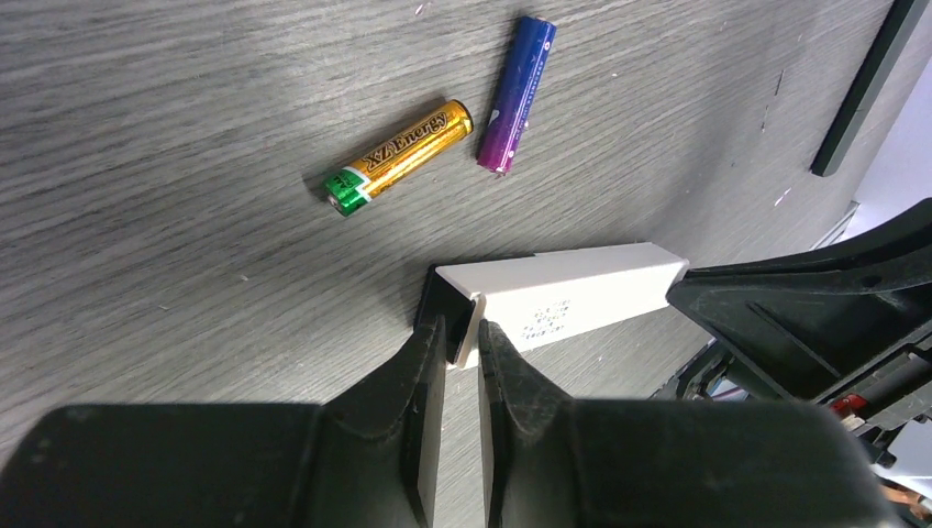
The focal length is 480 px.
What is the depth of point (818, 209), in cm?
49.2
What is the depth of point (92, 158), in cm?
8.7
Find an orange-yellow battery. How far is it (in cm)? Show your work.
Position in the image: (370, 175)
Opposite edges: (330, 201), (468, 112)
Apparent size = √((468 - 330)² + (201 - 112)²) = 164 px
Actual size ≈ 4.3 cm
Depth = focal length × actual size / apparent size = 480 × 4.3 / 164 = 12.6 cm
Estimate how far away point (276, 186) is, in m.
0.11
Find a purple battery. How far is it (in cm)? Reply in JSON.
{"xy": [529, 52], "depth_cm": 13.0}
